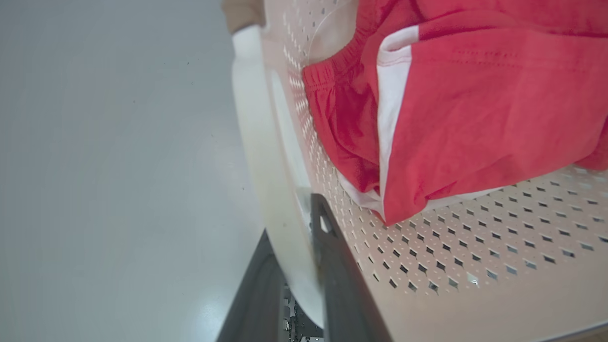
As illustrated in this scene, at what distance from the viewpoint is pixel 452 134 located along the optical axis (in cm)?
15.2

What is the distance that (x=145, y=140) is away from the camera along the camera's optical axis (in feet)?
1.283

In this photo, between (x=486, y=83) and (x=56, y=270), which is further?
(x=56, y=270)

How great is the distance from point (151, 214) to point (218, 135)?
0.595ft

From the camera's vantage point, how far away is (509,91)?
0.142 metres

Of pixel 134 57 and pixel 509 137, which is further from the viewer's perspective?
pixel 134 57

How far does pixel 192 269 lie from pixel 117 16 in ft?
1.374

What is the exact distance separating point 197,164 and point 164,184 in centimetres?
7.0

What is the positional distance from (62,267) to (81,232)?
8.0 cm

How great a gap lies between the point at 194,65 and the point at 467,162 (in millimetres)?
379

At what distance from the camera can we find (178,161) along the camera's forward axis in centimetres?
39.5

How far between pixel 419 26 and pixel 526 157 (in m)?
0.112

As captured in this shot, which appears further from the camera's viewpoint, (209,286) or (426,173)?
(209,286)

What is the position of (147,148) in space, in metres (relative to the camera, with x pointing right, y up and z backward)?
(-0.255, 0.036, -0.393)

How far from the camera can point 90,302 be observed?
1.427 ft

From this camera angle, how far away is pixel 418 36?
0.144m

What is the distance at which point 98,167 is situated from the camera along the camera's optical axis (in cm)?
40.1

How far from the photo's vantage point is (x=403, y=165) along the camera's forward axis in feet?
0.516

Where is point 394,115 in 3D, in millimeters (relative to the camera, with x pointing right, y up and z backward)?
(56, 35, -152)

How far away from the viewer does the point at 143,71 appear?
36.8cm

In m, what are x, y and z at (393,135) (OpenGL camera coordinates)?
(0.057, 0.023, -0.156)
